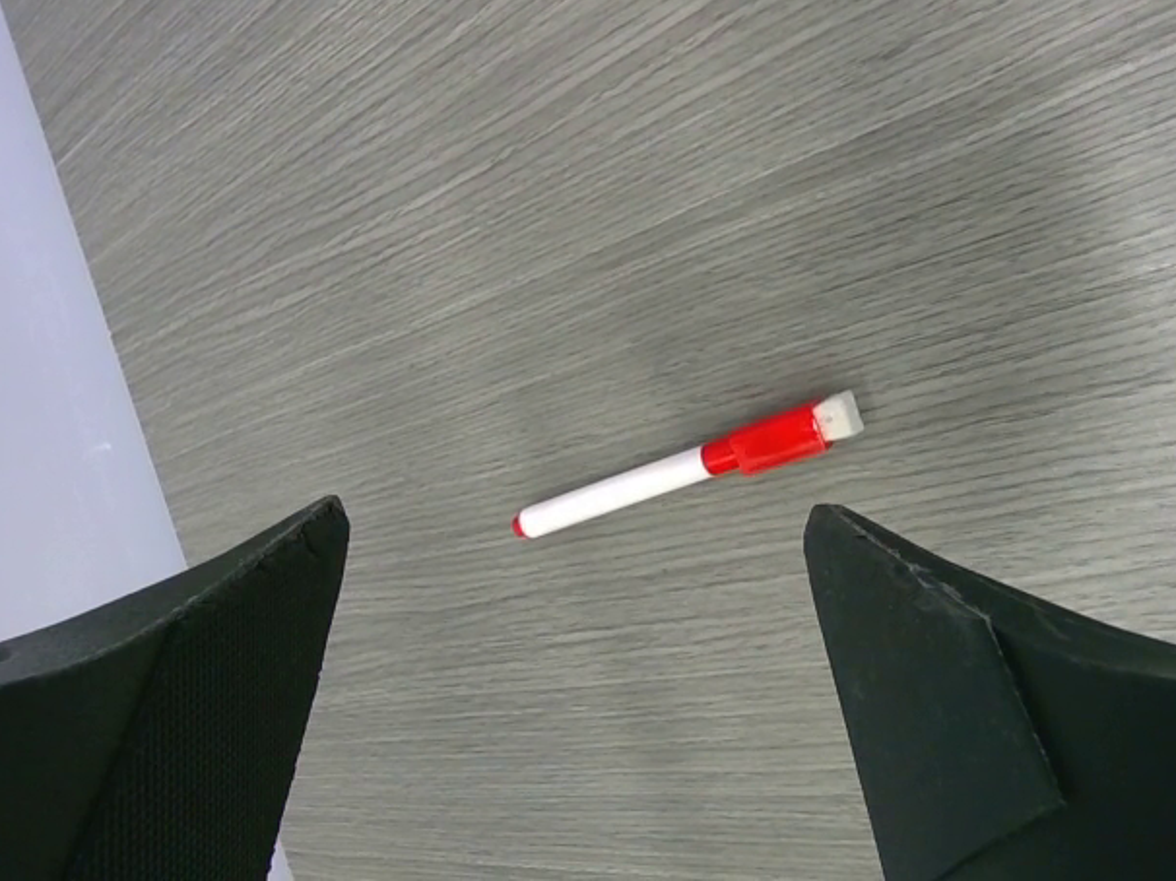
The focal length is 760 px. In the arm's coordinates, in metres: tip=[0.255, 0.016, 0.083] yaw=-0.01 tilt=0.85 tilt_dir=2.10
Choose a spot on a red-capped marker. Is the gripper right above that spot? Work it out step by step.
Red-capped marker: at (800, 433)
Spot straight below the gripper: (703, 452)
Gap right in the picture ≈ 0.026 m
Gap up in the picture ≈ 0.008 m
Picture right, in the arm's axes = (cos(yaw), sin(yaw)) = (cos(-0.01), sin(-0.01)) = (1.000, -0.010)
Picture up, in the arm's axes = (-sin(yaw), cos(yaw)) = (0.010, 1.000)
Move = gap right * picture right + gap up * picture up = 0.026 * (1.000, -0.010) + 0.008 * (0.010, 1.000) = (0.026, 0.008) m
Target = tip + move = (0.255, 0.016) + (0.026, 0.008) = (0.281, 0.024) m
Distance to move = sqrt(0.026^2 + 0.008^2) = 0.027 m
Lined up (within 0.02 m)? 0.027 >= 0.02, so no
